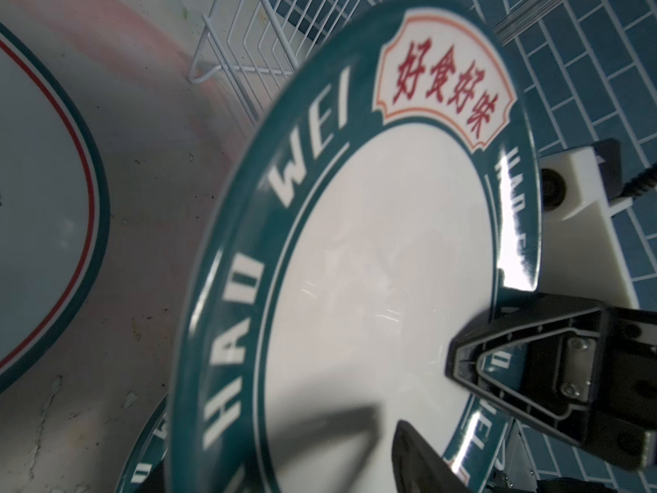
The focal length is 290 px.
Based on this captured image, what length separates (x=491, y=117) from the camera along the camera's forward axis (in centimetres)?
12.0

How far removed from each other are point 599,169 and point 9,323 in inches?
10.21

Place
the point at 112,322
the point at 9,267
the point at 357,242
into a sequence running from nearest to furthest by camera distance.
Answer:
the point at 357,242 < the point at 9,267 < the point at 112,322

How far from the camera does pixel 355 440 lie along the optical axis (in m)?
0.091

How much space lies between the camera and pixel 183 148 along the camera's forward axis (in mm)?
242

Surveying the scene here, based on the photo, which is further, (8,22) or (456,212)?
(8,22)

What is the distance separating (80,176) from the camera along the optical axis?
0.134m

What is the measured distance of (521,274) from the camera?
15.6 centimetres

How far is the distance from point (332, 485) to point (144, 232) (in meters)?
0.188

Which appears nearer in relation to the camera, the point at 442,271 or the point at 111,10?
the point at 442,271

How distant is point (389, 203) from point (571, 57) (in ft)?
2.615

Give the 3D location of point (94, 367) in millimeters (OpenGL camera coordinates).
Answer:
(-133, -64, -144)

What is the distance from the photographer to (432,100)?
94mm

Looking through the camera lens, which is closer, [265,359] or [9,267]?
[265,359]

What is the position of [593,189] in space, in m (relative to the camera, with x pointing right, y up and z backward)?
(0.117, 0.023, -0.144)

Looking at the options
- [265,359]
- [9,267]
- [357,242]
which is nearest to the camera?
[265,359]

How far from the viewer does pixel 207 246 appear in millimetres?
44

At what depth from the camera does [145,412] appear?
0.155m

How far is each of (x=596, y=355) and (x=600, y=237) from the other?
0.051 meters

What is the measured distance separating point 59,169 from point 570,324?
0.831 feet

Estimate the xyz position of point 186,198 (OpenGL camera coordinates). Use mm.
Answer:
(-118, 36, -227)

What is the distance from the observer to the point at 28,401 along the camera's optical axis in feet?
0.393

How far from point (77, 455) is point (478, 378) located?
0.201 metres
